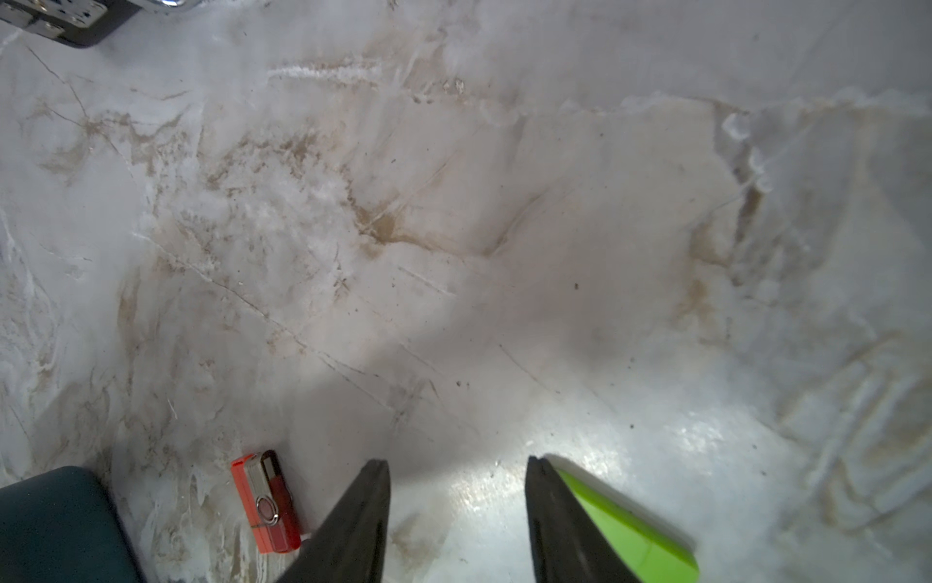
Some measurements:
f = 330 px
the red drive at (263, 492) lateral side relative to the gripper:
left
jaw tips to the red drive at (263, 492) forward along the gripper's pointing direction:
0.057 m
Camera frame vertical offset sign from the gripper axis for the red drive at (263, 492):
down
